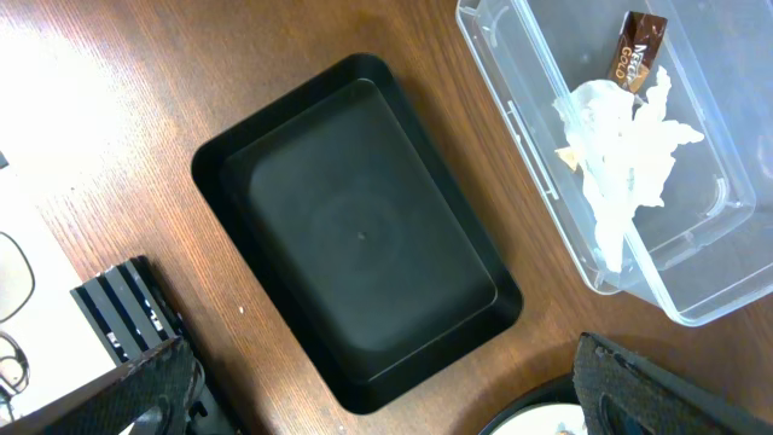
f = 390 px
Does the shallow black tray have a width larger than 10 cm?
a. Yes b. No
a
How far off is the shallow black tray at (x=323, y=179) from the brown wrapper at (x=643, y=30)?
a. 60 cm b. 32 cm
b
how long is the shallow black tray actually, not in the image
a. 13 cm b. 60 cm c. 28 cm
c
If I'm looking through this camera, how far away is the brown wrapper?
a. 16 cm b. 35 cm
b
